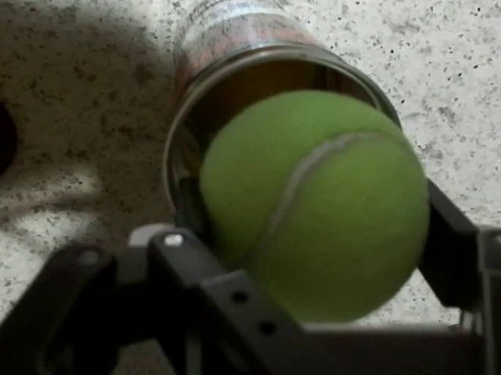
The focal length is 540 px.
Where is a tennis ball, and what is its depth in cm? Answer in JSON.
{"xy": [314, 180], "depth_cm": 13.6}
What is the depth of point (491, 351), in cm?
8.0
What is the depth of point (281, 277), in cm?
14.1
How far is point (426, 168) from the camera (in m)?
0.42
